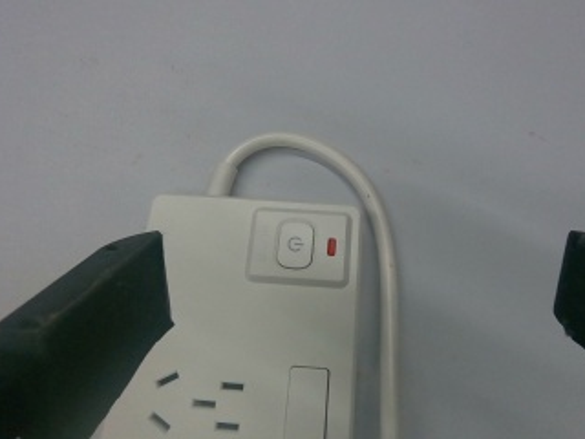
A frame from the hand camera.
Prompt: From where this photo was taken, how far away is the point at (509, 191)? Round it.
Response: 18 cm

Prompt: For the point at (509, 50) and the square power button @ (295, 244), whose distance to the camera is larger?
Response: the point at (509, 50)

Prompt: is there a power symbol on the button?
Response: yes, the button has a power symbol on it.

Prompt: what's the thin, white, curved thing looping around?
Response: a power cord

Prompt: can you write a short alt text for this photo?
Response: a white electrical device lies on a pale surface between two dark gripper fingers.

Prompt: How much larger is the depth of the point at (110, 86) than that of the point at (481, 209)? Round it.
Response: 4 cm

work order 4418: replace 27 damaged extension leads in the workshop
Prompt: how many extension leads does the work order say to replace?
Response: 27 extension leads

